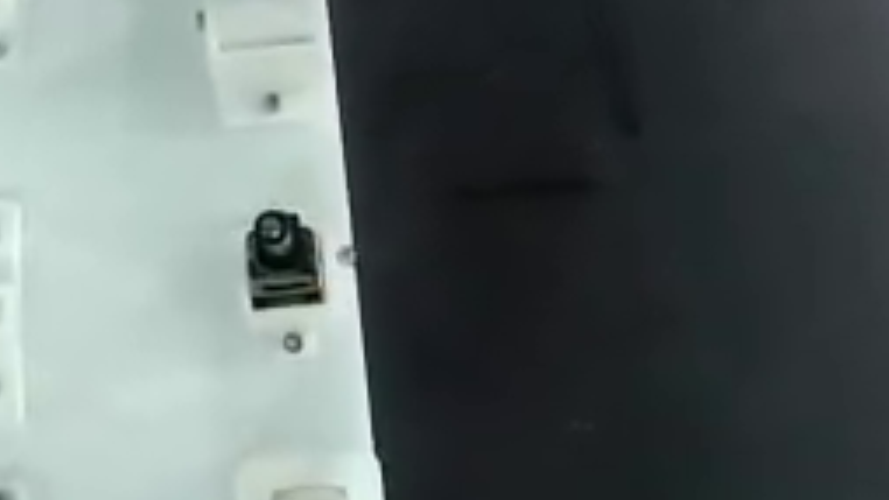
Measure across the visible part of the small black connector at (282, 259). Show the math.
Actual size ≈ 2.1 cm
Opposite edges: (278, 210), (287, 304)
Apparent size = √((287 - 278)² + (304 - 210)²) = 94 px
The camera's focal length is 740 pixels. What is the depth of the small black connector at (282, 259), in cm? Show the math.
Distance from the camera = focal length × actual size / apparent size = 740 × 2.1 / 94 = 16.5 cm
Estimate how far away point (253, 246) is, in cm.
16.2
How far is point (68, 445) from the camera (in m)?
0.172
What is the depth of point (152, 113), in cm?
18.6
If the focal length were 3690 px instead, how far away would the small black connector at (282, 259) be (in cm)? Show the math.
Distance from the camera = focal length × actual size / apparent size = 3690 × 2.1 / 94 = 82.4 cm
